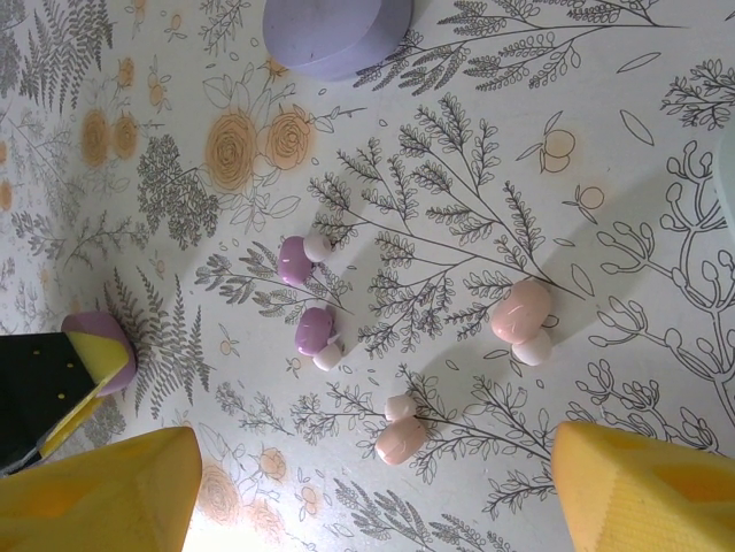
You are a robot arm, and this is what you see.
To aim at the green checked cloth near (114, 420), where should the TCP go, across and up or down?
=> not in this picture
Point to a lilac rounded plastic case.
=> (334, 35)
